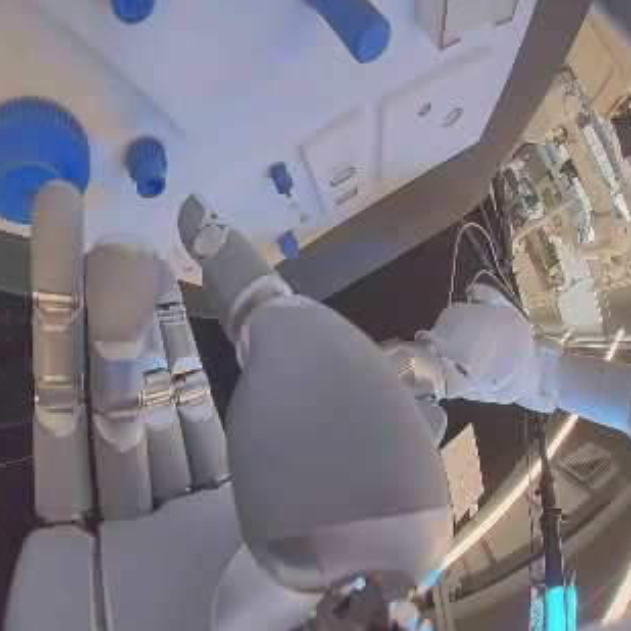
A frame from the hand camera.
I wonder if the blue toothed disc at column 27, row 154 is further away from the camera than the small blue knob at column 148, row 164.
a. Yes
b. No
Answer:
b.
